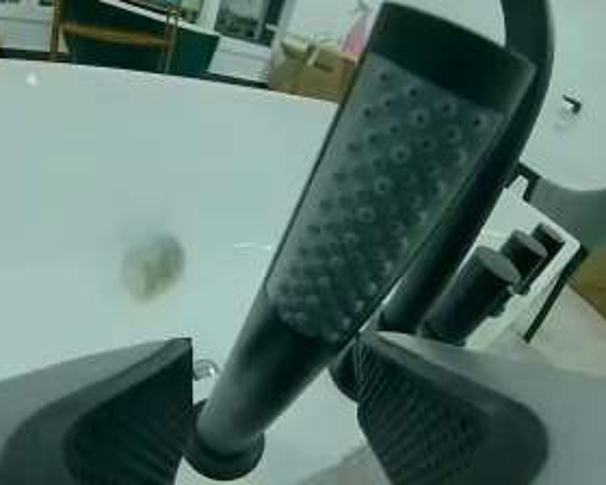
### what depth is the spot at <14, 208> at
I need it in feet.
1.7 ft

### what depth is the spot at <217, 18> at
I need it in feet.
8.3 ft

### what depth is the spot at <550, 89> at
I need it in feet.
7.6 ft

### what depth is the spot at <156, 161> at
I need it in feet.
2.2 ft

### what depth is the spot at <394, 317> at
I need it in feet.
0.5 ft

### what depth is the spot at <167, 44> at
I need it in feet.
5.0 ft

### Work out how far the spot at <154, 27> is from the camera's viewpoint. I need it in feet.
5.3 ft

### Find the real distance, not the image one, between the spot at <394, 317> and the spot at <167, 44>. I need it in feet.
6.4 ft

